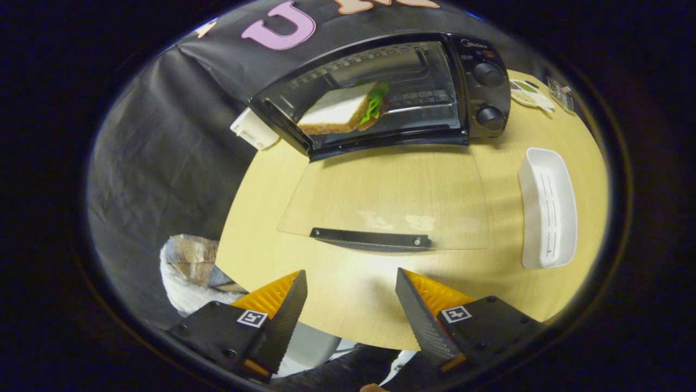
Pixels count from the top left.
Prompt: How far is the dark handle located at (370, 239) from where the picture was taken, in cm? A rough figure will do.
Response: 21 centimetres

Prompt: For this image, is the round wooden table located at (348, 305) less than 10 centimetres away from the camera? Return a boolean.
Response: false

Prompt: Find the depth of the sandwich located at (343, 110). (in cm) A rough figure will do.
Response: 21 centimetres

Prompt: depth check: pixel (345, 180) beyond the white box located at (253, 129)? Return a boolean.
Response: false

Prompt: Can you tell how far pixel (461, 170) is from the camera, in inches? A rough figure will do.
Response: 8 inches

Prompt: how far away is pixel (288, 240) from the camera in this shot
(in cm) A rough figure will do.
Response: 33 centimetres

